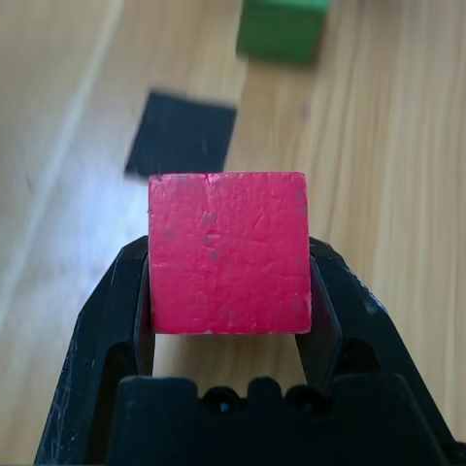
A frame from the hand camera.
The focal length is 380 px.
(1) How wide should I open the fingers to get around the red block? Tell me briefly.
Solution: To fit around the red block, the fingers should spread 4.2 centimetres.
